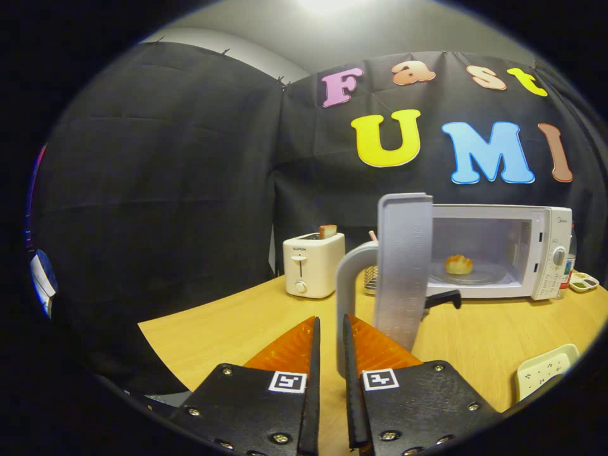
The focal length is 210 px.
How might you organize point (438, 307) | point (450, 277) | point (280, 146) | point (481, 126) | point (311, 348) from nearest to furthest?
point (311, 348) → point (438, 307) → point (450, 277) → point (481, 126) → point (280, 146)

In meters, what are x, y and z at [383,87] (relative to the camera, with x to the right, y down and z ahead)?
(0.342, -0.778, 0.709)

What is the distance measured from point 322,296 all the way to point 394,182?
1.820ft

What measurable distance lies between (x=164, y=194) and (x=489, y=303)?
1036 mm

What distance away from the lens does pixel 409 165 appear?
68.2 centimetres

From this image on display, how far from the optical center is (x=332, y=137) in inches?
33.92

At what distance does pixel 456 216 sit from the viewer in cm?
32.8

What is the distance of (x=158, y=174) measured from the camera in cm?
60.6

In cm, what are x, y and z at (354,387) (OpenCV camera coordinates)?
(1.8, 7.3, 5.7)

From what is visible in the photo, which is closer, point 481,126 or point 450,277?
point 450,277

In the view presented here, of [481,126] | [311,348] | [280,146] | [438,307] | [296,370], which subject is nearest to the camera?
[296,370]

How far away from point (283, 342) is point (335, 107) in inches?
42.51

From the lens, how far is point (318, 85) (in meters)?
0.911

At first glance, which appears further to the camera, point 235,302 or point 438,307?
point 235,302

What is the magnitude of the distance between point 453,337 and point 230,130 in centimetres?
108.9

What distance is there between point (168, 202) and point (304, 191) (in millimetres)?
602

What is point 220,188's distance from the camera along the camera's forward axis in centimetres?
81.9

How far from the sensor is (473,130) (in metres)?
0.496

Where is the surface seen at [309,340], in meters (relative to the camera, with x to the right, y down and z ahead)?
(0.001, 0.073, 0.103)

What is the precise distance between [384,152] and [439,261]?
1.751 ft

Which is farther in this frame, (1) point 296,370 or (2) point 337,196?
(2) point 337,196

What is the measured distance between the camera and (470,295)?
0.314 metres

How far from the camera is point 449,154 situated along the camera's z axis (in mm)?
580
